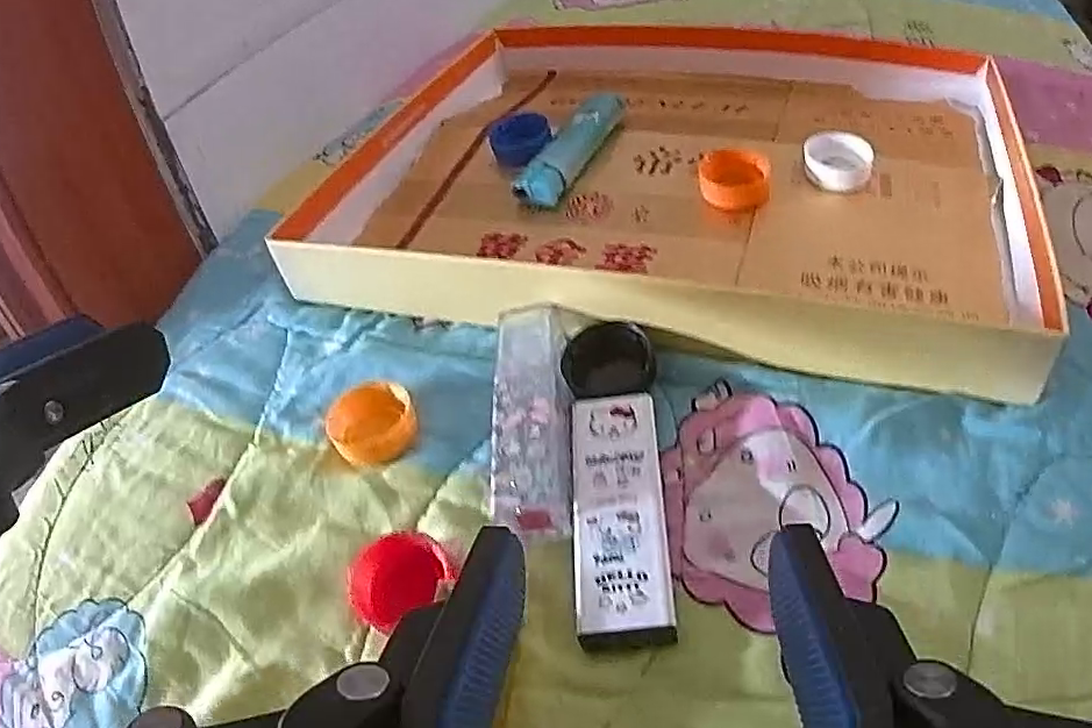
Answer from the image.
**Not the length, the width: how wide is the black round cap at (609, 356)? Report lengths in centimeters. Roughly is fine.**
3 cm

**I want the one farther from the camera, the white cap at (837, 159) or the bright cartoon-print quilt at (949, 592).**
The white cap

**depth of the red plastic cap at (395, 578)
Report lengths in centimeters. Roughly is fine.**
19 cm

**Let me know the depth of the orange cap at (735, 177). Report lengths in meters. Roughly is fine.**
0.31 m

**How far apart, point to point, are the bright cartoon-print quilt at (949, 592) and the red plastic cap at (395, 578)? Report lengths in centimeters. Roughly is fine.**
16 cm

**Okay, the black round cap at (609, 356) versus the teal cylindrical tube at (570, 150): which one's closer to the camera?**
The black round cap

